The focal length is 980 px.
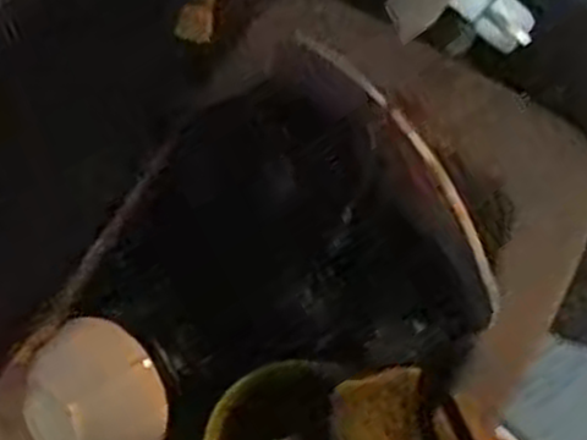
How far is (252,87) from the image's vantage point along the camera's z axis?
76.6 centimetres

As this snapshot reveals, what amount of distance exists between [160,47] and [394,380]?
329 millimetres

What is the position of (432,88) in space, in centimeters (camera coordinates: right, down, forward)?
(11.3, -10.8, 83.2)

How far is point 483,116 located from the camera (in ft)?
2.76

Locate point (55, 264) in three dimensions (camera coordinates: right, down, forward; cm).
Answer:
(-18.9, 3.5, 76.7)

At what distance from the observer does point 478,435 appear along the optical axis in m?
0.60

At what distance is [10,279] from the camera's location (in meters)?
0.76

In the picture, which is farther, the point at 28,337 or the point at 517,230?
the point at 517,230

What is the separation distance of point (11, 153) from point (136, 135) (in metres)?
0.10

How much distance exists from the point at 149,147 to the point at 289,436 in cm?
25.1

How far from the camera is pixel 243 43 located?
763mm

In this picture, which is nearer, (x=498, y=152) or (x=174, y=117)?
(x=174, y=117)

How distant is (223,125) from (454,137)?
200 mm

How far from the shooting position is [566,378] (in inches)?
45.64

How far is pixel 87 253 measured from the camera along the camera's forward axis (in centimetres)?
77.2

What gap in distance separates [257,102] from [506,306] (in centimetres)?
28.6

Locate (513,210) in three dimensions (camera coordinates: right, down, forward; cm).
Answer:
(18.4, -0.7, 84.8)

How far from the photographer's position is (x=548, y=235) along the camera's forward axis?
0.85 m

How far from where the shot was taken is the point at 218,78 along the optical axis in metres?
0.76

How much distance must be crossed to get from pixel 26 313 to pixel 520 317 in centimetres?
42.1
